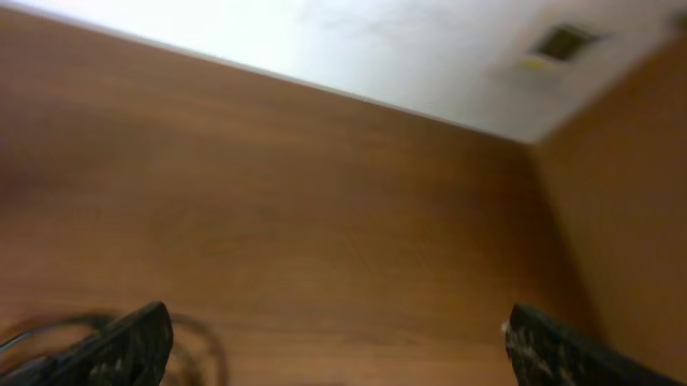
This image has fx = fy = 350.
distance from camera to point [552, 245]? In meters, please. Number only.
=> 0.683
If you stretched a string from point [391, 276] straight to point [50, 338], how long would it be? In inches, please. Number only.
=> 15.3
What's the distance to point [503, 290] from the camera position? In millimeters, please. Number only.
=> 569
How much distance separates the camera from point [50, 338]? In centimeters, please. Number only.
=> 32.3
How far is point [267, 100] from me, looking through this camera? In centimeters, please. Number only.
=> 59.9
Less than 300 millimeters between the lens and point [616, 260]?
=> no
